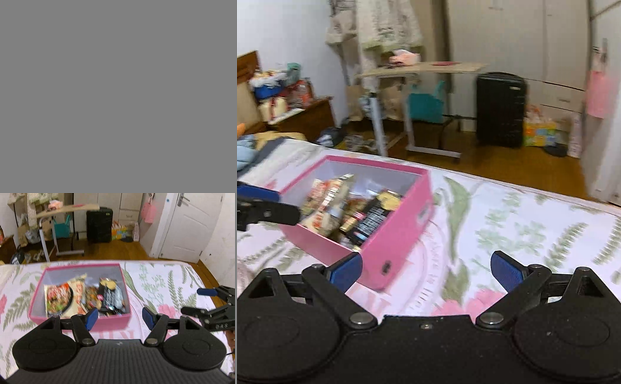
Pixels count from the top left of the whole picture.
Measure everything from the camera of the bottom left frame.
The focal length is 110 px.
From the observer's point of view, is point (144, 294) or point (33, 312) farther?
point (144, 294)

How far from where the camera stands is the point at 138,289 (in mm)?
451

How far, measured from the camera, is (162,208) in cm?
96.4

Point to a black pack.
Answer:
(108, 294)

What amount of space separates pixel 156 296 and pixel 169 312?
3.59 inches

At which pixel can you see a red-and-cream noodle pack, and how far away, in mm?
[60,299], 291 mm

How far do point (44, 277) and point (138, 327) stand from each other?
14.81 inches

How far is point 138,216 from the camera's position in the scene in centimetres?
156.8

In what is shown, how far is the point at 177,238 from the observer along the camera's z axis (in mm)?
1246

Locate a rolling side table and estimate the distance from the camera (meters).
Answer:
(71, 209), 0.679 meters

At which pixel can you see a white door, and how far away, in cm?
(191, 227), 109.6 cm

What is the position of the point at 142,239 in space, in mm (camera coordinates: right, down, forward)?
(375, -699, 1591)

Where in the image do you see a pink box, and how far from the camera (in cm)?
(113,322), 27.0 cm

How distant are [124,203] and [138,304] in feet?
5.312

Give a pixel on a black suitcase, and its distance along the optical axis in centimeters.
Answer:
(99, 225), 135.4 centimeters

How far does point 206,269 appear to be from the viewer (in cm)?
138.3

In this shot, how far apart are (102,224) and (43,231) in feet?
2.731

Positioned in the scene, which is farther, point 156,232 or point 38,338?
point 156,232

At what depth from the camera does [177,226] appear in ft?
3.638

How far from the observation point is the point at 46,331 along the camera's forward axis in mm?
62

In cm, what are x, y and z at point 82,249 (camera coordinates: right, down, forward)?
(-50.0, -47.9, 140.6)

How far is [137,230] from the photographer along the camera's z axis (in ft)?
5.352
